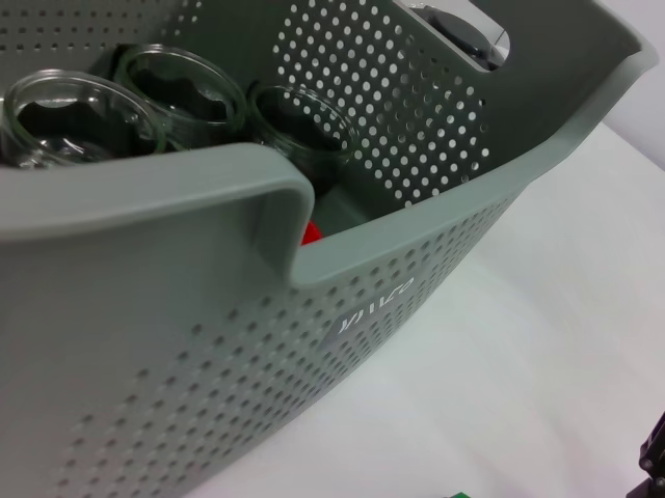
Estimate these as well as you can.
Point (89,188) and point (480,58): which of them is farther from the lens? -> point (480,58)
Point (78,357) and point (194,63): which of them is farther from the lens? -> point (194,63)
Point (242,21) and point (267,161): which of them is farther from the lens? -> point (242,21)
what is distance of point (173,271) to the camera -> 108 mm
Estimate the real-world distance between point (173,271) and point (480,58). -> 366 mm
